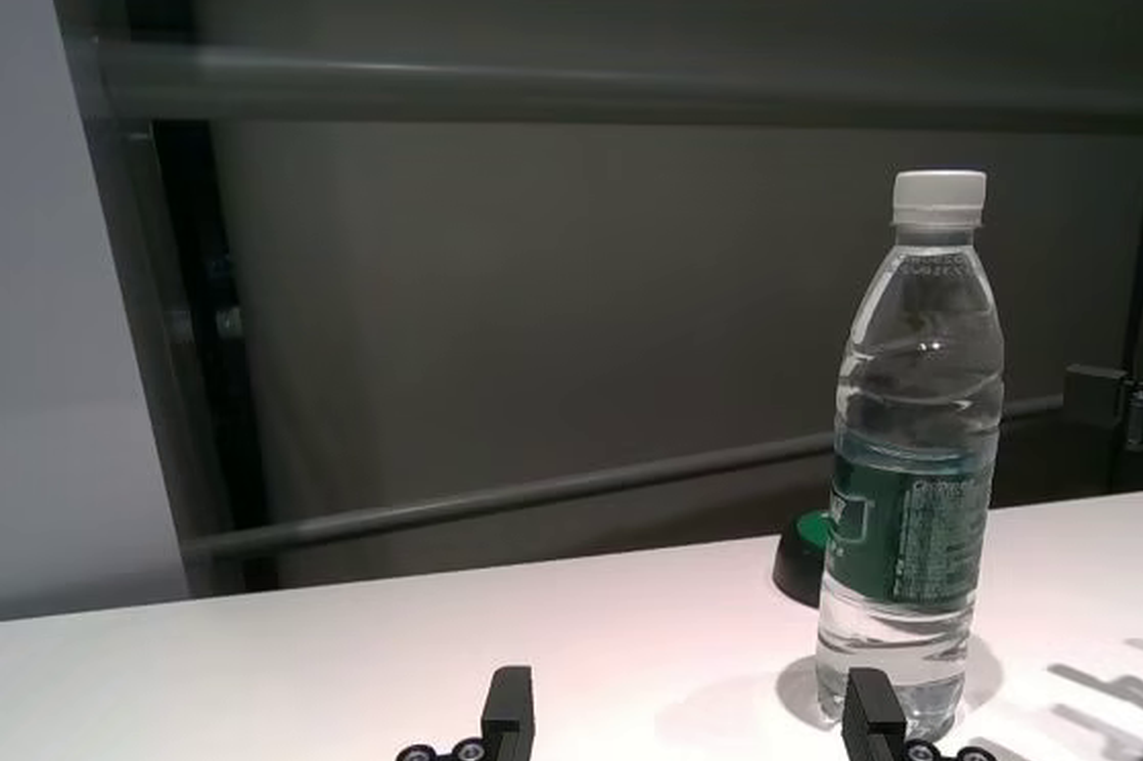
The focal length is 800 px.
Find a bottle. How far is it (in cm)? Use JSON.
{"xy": [912, 465], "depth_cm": 28.2}
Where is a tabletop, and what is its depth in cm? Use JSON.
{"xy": [244, 739], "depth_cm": 33.5}
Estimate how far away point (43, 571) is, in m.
0.447
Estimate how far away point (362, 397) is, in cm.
83.5
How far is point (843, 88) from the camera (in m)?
0.747
